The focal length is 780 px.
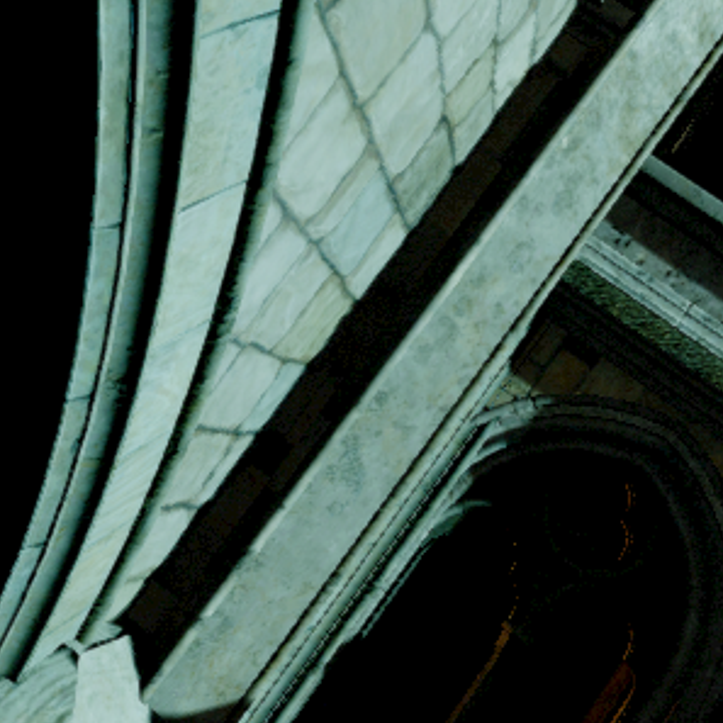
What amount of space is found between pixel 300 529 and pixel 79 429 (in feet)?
4.86

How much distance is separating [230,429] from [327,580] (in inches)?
40.1

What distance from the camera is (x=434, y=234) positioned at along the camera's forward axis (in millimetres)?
4135

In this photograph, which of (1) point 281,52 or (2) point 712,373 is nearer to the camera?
(1) point 281,52

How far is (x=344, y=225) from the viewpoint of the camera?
3.27 m

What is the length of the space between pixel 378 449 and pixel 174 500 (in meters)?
0.99

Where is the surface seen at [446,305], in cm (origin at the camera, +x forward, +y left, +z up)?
(392, -45, 28)

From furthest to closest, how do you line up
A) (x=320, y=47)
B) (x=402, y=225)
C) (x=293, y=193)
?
(x=402, y=225) → (x=293, y=193) → (x=320, y=47)

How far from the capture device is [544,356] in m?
5.31

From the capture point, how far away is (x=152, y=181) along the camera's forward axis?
2156 millimetres

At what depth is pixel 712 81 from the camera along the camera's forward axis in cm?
907

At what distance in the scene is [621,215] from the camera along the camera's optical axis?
5.35 meters

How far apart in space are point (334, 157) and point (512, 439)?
3.03 m

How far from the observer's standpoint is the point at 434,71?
309 cm

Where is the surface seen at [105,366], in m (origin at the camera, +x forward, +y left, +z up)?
(2.56, 0.75, -0.02)

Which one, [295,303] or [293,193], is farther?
[295,303]

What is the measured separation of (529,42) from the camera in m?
3.79

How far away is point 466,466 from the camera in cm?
534

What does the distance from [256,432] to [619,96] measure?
101 inches

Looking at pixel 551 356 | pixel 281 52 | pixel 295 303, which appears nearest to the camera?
pixel 281 52

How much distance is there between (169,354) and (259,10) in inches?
45.2

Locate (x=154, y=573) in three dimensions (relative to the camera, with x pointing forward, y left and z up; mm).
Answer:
(4087, 985, -1053)

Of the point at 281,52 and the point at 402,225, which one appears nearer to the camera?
the point at 281,52
